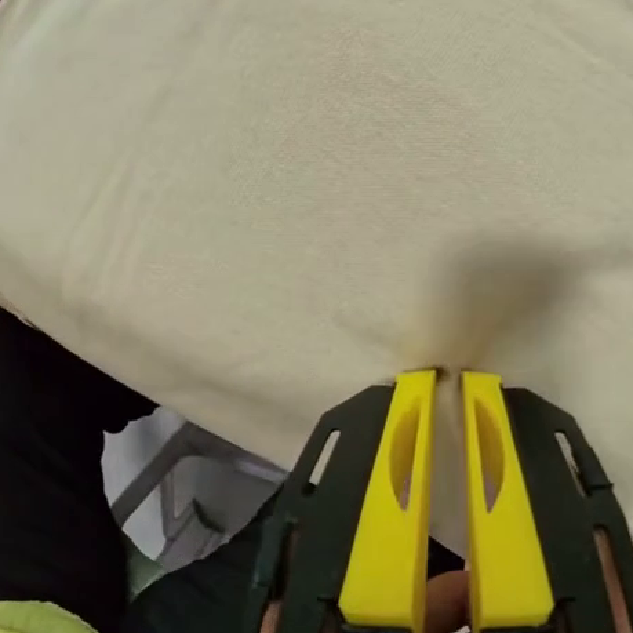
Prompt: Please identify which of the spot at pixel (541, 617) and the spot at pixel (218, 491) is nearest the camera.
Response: the spot at pixel (541, 617)

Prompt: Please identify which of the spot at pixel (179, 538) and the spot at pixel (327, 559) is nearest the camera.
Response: the spot at pixel (327, 559)

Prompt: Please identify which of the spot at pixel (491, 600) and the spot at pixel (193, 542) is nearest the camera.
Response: the spot at pixel (491, 600)

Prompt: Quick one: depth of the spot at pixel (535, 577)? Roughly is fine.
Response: roughly 5 cm

